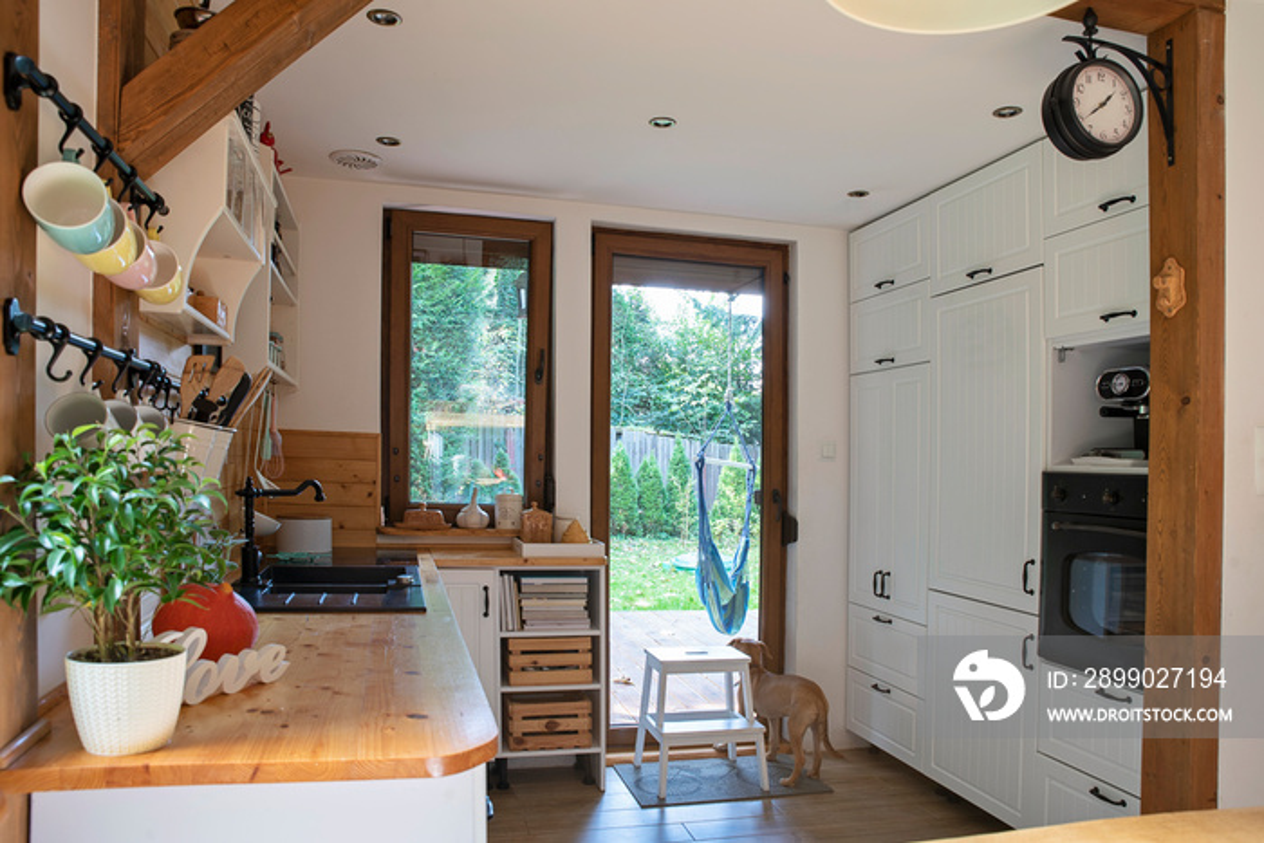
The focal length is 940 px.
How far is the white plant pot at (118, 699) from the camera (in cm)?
116.3
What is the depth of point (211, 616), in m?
1.581
